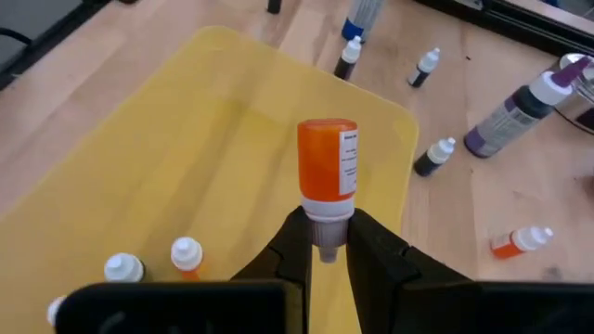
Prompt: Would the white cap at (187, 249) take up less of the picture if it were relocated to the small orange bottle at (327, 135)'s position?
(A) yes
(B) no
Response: B

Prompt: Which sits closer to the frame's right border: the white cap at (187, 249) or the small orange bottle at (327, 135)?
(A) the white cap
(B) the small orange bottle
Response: B

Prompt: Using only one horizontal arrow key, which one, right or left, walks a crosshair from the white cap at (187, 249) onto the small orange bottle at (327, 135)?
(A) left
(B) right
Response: B

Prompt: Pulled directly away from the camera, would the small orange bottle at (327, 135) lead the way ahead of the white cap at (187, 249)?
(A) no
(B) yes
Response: A

